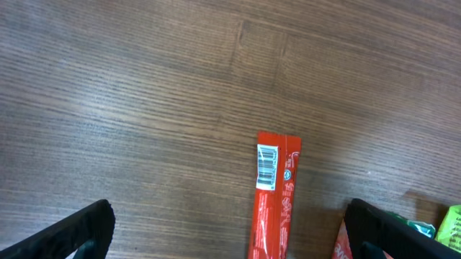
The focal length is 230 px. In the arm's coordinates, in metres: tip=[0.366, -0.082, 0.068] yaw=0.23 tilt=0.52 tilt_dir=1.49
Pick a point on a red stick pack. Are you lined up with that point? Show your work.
Red stick pack: at (279, 147)
Where the gripper would land: (211, 179)
Gap right in the image ≈ 0.050 m
Gap up in the image ≈ 0.024 m
Image right, in the arm's axes = (cos(yaw), sin(yaw)) = (cos(0.23), sin(0.23)) = (0.974, 0.228)
Image up, in the arm's axes = (-sin(yaw), cos(yaw)) = (-0.228, 0.974)
Move = gap right * image right + gap up * image up = 0.050 * (0.974, 0.228) + 0.024 * (-0.228, 0.974) = (0.043, 0.035) m
Goal = tip + move = (0.366, -0.082) + (0.043, 0.035) = (0.409, -0.047) m
Length of the move = sqrt(0.043^2 + 0.035^2) = 0.055 m
Lined up (within 0.02 m)? 0.055 >= 0.02, so no
